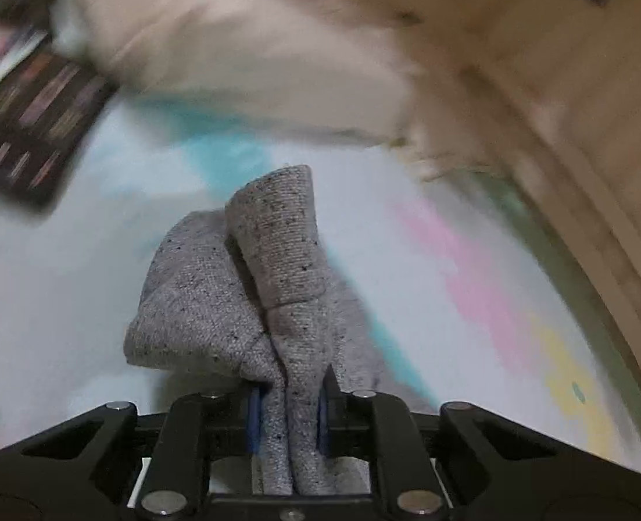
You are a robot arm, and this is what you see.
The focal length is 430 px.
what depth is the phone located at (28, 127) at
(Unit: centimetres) approximately 20.5cm
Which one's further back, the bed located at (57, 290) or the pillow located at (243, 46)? the pillow
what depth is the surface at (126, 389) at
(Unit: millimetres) approximately 168mm
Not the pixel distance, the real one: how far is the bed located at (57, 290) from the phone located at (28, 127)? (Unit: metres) approximately 0.110m
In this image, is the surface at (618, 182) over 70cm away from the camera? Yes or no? yes
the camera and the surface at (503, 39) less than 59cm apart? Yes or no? no
